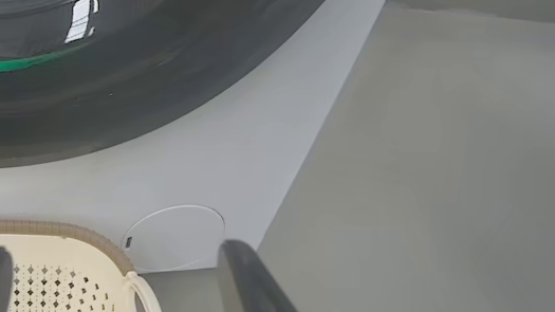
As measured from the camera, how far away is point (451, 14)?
1487mm

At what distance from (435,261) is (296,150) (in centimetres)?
33.7

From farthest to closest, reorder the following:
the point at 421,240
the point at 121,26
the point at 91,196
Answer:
the point at 421,240, the point at 91,196, the point at 121,26

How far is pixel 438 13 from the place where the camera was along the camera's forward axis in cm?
148.1

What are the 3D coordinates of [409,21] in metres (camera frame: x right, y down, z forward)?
(0.302, -0.318, 1.361)

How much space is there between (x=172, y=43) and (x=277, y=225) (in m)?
0.405

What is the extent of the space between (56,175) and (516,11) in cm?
148.8

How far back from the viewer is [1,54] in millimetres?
281

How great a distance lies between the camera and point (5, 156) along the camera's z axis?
1.016ft

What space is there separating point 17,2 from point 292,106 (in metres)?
0.230

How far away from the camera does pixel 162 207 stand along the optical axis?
1.518 ft

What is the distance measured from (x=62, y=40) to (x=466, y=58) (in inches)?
44.54

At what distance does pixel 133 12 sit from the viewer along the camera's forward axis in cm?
30.4

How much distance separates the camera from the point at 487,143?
1.011 m

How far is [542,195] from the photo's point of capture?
93.8cm

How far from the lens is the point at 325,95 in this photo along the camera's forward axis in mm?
445

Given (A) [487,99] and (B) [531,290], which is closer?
(B) [531,290]

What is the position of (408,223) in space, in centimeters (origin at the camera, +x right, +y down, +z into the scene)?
(17.0, 9.3, 76.9)

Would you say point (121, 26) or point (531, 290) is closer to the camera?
point (121, 26)

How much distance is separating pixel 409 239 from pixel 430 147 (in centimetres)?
24.4

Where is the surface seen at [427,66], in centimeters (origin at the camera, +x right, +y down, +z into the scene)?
(29.8, -18.4, 119.2)

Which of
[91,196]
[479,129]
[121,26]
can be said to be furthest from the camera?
[479,129]

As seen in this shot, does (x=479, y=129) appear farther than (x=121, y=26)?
Yes
